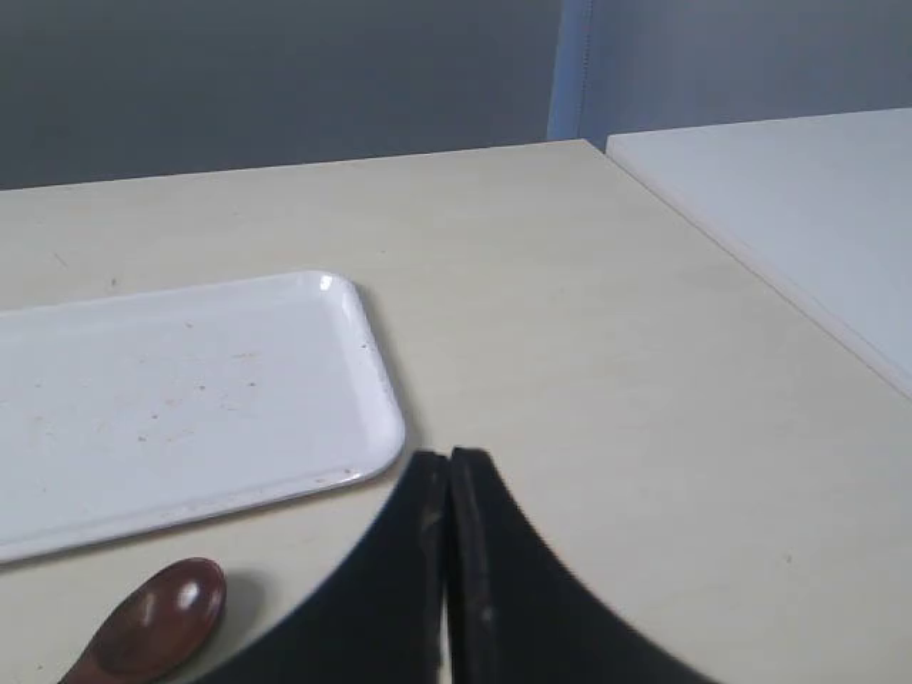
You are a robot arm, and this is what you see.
Operator: left shift needed to align gripper with the spoon at (x=163, y=623)?
[A] No
[B] Yes
Robot: [B] Yes
Operator: how far do the fingers have to go forward to get to the spoon at (x=163, y=623)
[A] 176 mm
[B] 73 mm
[C] 272 mm
[D] 114 mm
Robot: [D] 114 mm
Operator: How far is the tray at (x=160, y=409) displaced sideways from the gripper fingers?
[A] 156 mm to the left
[B] 156 mm to the right
Robot: [A] 156 mm to the left
Operator: Is the tray at (x=160, y=409) still farther away than 170 mm along the line the tool tip is pointing?
[A] No
[B] Yes
Robot: [B] Yes
